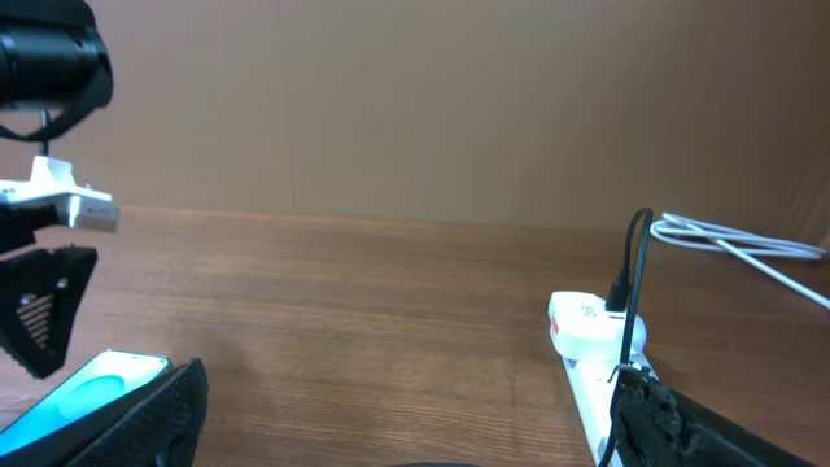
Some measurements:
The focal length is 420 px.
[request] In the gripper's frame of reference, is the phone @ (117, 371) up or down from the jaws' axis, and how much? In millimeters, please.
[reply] down 170 mm
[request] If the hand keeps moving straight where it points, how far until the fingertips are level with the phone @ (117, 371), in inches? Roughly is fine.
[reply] approx. 7 in
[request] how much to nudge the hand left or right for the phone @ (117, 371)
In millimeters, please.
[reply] left 237 mm
